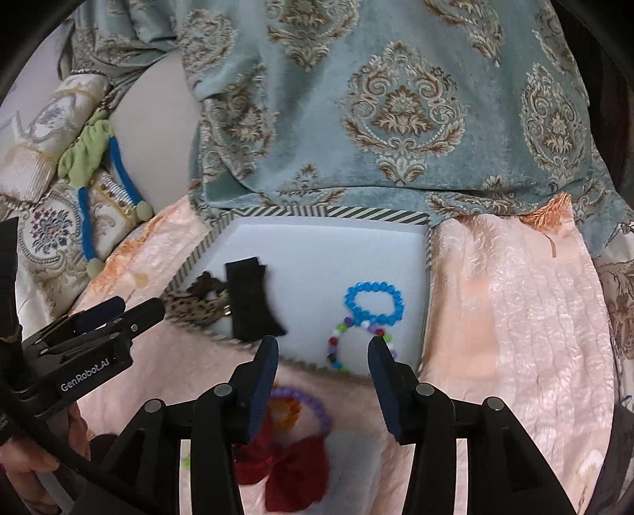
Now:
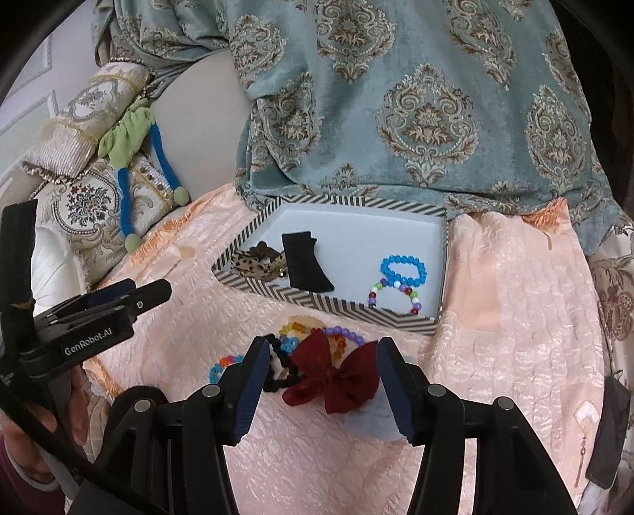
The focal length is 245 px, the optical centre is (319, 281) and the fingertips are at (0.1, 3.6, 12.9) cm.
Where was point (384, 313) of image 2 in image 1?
[343, 375]
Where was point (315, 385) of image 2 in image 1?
[258, 468]
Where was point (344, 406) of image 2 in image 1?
[285, 506]
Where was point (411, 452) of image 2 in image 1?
out of view
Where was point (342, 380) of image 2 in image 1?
[285, 472]
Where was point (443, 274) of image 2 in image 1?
[426, 306]
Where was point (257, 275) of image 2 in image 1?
[198, 318]
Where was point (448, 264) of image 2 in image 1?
[432, 292]
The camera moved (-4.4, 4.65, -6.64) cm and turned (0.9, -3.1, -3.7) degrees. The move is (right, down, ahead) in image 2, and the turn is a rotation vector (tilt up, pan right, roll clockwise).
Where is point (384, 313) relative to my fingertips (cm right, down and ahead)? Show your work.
Match in image 1: (343, 375)
Lens distortion: small
Without the rotation = (343, 375) rotated by (-0.9, 3.1, 3.7) degrees = (350, 382)
Parallax in y = 382 - 313 = 69 px
Pixels from centre = 382 - 281 = 101 px
Depth = (focal length * move down - pixels from centre * move ahead) / parallax = (245 * 4.65 - 101 * (-6.64)) / 69 = (1139.25 - (-670.64)) / 69 = 1809.89 / 69 = 26.2 cm
Right of the camera ~ 7.2 cm
Down from the camera ~ 3.6 cm
From the fingertips = (right, down, depth) - fingertips = (7.2, 3.6, 26.2) - (0.1, 3.6, 12.9) = (7.1, 0.0, 13.3) cm
Would closing now pinch that exact spot? no
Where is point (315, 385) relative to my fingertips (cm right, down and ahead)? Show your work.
Match in image 1: (258, 468)
Lens distortion: too large to triangulate
Depth ~ 20.6 cm
Right of the camera ~ -0.4 cm
Down from the camera ~ 9.4 cm
From the fingertips = (right, down, depth) - fingertips = (-0.4, 9.4, 20.6) - (0.1, 3.6, 12.9) = (-0.5, 5.8, 7.7) cm
Would closing now pinch that exact spot? no
